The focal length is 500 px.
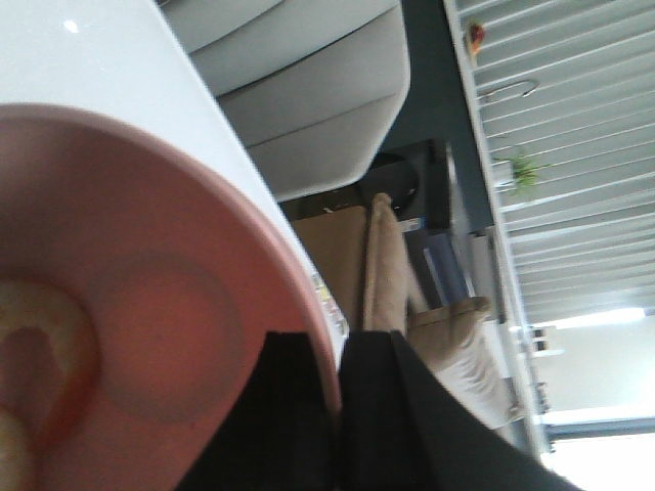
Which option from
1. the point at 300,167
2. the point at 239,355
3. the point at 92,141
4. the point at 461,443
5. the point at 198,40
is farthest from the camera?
the point at 300,167

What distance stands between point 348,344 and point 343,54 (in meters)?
0.995

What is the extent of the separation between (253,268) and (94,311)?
0.063 m

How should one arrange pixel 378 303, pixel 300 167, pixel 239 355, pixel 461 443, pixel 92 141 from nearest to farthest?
1. pixel 461 443
2. pixel 92 141
3. pixel 239 355
4. pixel 300 167
5. pixel 378 303

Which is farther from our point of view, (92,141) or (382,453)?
(92,141)

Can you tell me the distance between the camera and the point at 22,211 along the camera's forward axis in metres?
0.146

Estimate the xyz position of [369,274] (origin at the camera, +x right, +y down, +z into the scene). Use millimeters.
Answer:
(134, 121, 1484)

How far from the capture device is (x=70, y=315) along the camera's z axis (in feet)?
0.559

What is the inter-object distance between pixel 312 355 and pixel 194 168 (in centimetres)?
5.7

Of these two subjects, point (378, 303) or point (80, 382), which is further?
point (378, 303)

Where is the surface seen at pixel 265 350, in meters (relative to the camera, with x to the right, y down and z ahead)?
(-0.012, 0.025, 0.107)

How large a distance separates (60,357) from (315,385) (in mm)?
113

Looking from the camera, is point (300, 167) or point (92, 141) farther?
point (300, 167)

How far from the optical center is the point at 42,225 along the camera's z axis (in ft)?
0.500

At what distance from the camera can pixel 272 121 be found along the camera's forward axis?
3.516 feet

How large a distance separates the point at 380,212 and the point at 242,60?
807mm

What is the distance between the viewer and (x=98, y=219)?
0.155 m

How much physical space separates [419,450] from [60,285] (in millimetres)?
140

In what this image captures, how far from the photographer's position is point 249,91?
105.6 centimetres

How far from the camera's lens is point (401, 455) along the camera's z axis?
78 mm

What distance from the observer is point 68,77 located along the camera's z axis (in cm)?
39.8

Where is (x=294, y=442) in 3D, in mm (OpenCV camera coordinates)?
(-5, 32, 79)

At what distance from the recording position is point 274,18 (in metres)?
0.946
